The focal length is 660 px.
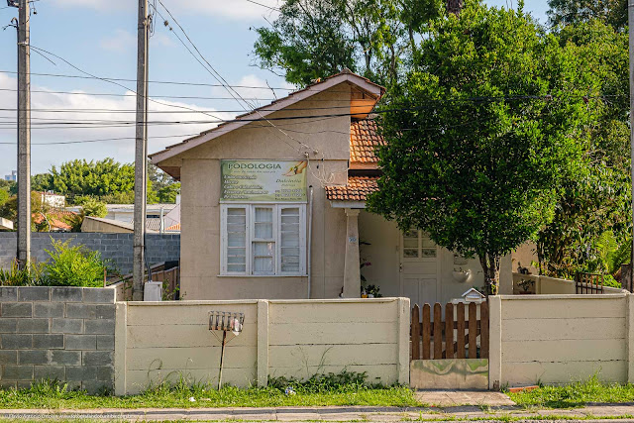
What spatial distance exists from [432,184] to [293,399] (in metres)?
4.94

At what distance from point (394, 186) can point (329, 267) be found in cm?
317

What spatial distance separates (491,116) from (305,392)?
18.9 feet

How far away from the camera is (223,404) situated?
8281 millimetres

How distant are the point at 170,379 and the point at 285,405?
1627mm

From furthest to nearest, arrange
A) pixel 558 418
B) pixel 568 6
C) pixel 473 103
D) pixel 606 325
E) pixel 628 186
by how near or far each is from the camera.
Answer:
pixel 568 6 > pixel 628 186 > pixel 473 103 > pixel 606 325 > pixel 558 418

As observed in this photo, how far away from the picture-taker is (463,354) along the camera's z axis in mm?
9023

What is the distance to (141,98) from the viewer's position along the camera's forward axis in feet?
38.5

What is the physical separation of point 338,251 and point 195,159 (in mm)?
3713

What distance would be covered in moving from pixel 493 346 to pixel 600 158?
30.5 feet

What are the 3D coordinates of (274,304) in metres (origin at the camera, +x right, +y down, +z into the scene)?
(-0.57, 1.26, 8.84)

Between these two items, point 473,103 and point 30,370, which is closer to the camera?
point 30,370

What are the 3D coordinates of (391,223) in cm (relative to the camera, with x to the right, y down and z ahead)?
(175, 28, 1530)

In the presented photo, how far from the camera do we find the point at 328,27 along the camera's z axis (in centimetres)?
2948

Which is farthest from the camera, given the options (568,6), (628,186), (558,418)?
(568,6)

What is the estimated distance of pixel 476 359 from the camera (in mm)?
9047

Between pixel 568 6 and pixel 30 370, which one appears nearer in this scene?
pixel 30 370

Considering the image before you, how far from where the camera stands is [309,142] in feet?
47.6

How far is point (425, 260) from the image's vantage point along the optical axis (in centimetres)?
1530

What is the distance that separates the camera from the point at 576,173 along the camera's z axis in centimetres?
1147

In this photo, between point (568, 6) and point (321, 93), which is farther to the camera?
point (568, 6)

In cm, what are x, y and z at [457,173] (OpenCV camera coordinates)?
(251, -67, 1172)

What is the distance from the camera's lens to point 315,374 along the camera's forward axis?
348 inches
